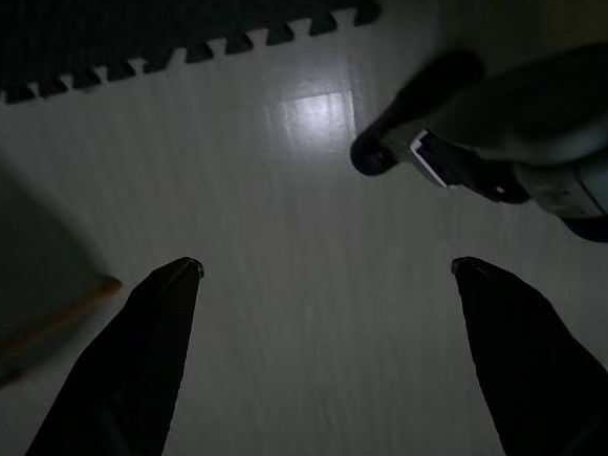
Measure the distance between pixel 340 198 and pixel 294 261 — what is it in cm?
13.5

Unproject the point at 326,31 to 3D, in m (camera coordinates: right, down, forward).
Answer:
(0.027, -0.233, 0.508)

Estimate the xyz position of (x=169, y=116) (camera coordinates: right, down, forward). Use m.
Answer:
(-0.190, -0.157, 0.602)

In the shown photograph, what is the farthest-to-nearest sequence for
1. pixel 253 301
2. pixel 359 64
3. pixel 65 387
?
pixel 253 301
pixel 359 64
pixel 65 387

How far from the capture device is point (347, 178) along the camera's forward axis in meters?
0.61

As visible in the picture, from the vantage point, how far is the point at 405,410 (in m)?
0.84

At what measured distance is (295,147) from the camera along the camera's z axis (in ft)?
1.99

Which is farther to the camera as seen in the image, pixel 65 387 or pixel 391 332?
pixel 391 332

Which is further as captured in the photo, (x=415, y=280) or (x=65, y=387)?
(x=415, y=280)

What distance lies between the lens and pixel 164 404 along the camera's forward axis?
81 millimetres

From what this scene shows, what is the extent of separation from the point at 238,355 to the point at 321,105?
488mm

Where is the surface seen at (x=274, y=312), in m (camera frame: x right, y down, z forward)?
(-0.052, 0.149, 0.748)

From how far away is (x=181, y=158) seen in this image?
630 millimetres

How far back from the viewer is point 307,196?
63.5 cm

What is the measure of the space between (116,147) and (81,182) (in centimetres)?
9.5

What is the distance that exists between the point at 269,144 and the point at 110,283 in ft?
1.32

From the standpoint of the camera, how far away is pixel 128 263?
28.94 inches

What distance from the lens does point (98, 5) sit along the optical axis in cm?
49.8

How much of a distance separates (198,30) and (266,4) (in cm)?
8.6

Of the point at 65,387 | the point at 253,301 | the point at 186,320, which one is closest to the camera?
the point at 65,387

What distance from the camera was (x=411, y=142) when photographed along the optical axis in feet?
1.31

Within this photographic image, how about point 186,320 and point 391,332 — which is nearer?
point 186,320

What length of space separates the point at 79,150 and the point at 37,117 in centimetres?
7.2
